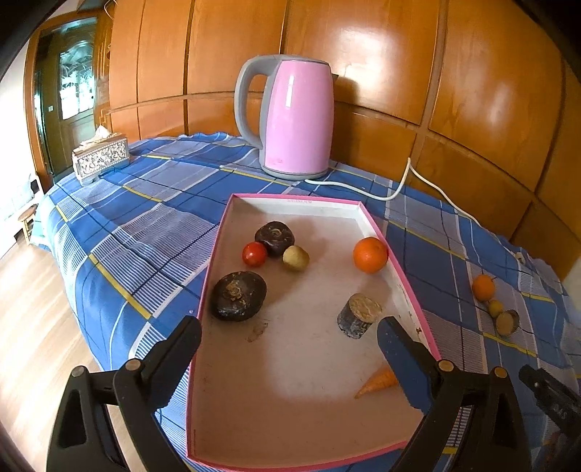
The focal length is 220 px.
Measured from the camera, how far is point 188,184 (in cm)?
38.1

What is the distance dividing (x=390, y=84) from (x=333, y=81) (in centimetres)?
16.6

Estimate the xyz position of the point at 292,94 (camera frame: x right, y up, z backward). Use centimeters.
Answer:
(0.7, 27.2, -31.3)

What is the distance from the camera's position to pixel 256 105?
0.538 m

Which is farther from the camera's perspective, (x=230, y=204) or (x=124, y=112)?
(x=124, y=112)

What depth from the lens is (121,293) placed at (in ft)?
0.615

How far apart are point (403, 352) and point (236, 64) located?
2.461 feet

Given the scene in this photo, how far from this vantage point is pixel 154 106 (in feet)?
2.194

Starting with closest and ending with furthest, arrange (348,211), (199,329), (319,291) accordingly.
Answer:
1. (199,329)
2. (319,291)
3. (348,211)

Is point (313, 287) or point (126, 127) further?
point (126, 127)

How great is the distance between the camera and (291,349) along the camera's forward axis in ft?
0.559

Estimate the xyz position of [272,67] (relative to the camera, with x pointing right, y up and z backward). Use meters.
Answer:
(-0.028, 0.321, -0.287)

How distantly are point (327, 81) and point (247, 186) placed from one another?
9.80 inches

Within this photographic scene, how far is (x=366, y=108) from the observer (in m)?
0.436

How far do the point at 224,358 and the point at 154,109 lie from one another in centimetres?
100.9

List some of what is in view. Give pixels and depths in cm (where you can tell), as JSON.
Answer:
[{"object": "red tomato", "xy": [255, 253], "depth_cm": 22.3}, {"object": "pink kettle", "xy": [296, 120], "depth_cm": 34.2}, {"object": "pink-rimmed tray", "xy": [315, 290], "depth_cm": 21.9}, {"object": "cut dark stub", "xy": [359, 315], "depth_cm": 17.1}, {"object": "tissue box", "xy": [100, 157]}, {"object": "small yellowish fruit", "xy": [296, 258], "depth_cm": 22.2}]

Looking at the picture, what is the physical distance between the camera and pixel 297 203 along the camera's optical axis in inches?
12.05

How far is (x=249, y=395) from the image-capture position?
13.8cm
